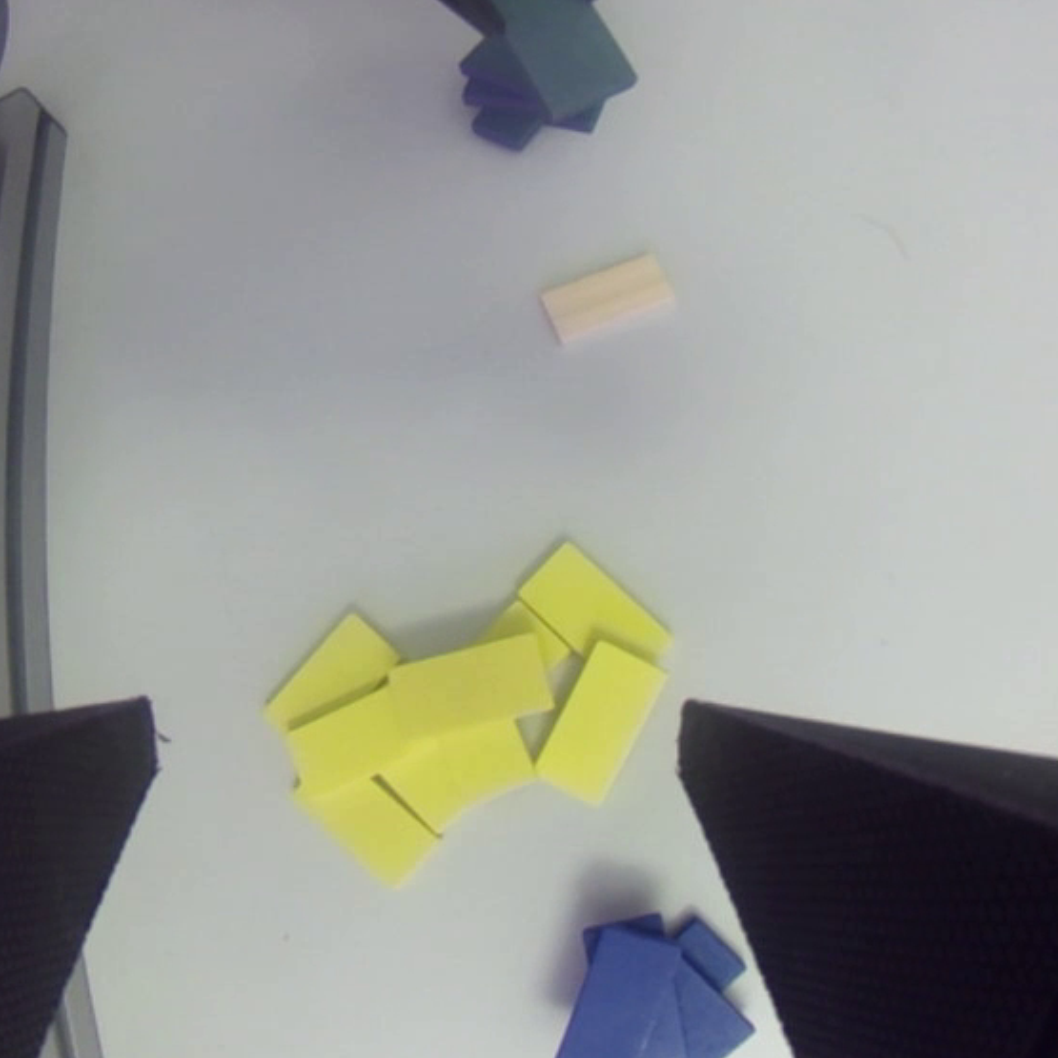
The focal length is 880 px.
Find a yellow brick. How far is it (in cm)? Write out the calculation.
Position in the image: (584, 753)
Endpoints: (564, 790), (633, 654)
Size in pixels = √((633 - 564)² + (790 - 654)²) = 153 px
Physical size ≈ 4.2 cm
Depth = focal length × physical size / size in pixels = 880 × 4.2 / 153 = 24.2 cm
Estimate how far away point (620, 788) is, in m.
0.229
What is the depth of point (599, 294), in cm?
27.1
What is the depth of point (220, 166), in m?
0.336
